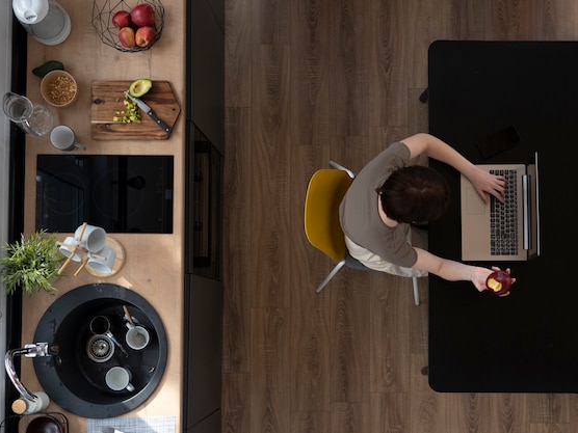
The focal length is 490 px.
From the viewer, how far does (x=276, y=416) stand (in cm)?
261

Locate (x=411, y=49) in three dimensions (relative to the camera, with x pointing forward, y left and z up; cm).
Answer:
(277, -68, 94)

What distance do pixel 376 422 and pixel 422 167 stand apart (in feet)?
5.22

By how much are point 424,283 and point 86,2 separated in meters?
2.05

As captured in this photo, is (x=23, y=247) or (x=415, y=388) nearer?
(x=23, y=247)

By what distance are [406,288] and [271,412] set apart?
975 millimetres

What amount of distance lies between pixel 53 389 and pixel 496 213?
5.66 feet

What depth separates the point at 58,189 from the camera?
6.15 feet

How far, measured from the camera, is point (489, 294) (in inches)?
70.0

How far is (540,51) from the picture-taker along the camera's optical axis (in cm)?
185

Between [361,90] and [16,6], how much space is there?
1.70 m

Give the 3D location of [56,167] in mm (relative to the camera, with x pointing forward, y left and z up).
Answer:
(1864, 876, 184)

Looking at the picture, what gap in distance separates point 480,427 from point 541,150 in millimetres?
1562

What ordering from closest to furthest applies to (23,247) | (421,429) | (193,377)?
1. (23,247)
2. (193,377)
3. (421,429)

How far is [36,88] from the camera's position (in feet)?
6.08

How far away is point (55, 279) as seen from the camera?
1.82 meters

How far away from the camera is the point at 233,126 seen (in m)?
2.76

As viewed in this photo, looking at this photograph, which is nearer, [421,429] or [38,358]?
[38,358]

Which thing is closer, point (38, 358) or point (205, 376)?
point (38, 358)

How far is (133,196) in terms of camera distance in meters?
1.91

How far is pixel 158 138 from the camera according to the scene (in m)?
1.85

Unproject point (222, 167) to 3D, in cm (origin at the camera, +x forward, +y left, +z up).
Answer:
(272, 36, 27)

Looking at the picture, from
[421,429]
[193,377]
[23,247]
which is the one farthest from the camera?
[421,429]
